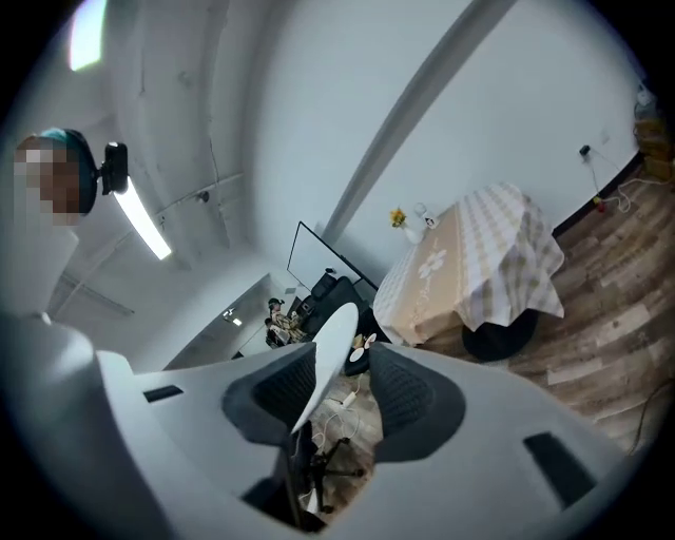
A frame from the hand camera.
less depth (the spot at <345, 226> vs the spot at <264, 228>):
The spot at <345, 226>.
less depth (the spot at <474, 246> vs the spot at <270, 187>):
The spot at <474, 246>.
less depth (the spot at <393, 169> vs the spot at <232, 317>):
The spot at <393, 169>.
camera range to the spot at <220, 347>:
10.9 feet.
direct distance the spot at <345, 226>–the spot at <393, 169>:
2.4 feet.
